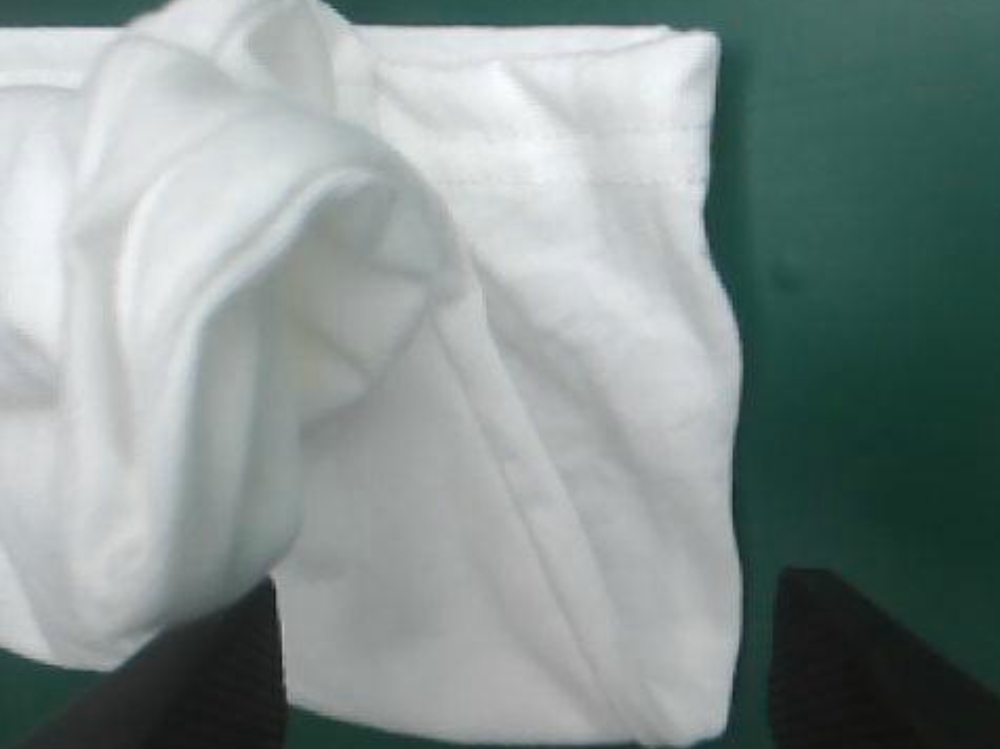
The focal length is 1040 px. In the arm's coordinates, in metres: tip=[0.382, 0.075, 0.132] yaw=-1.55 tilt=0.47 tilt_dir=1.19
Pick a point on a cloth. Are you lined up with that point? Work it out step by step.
Cloth: pixel (478, 287)
Spot straight below the gripper: (634, 533)
Error right in the image ≈ -0.026 m
Error up in the image ≈ 0.038 m
Image right, in the arm's axes = (cos(yaw), sin(yaw)) = (cos(-1.55), sin(-1.55)) = (0.021, -1.000)
Image up, in the arm's axes = (-sin(yaw), cos(yaw)) = (1.000, 0.021)
Move = error right * image right + error up * image up = -0.026 * (0.021, -1.000) + 0.038 * (1.000, 0.021) = (0.037, 0.027) m
New position = tip + move = (0.382, 0.075) + (0.037, 0.027) = (0.419, 0.102) m
Distance to move = sqrt(0.037^2 + 0.027^2) = 0.046 m
Lined up (within 0.02 m)? 0.046 >= 0.02, so no
